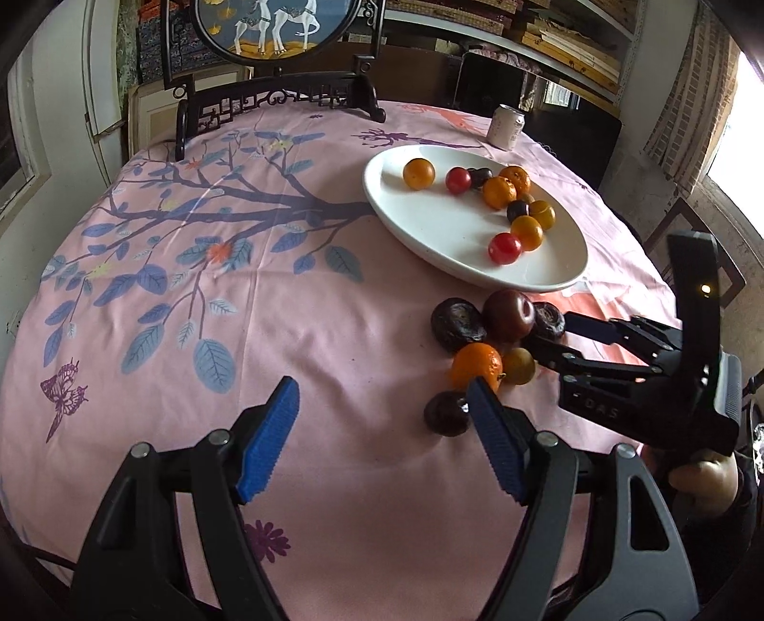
Judging by the image, how wide do you think the red fruit seen at (505,246) is? (in centimetres) Round it. Answer: 3 centimeters.
Tell me the distance between the drink can seen at (507,122) and the white plate seen at (447,229). (in centimetres) Round it. Answer: 38 centimeters.
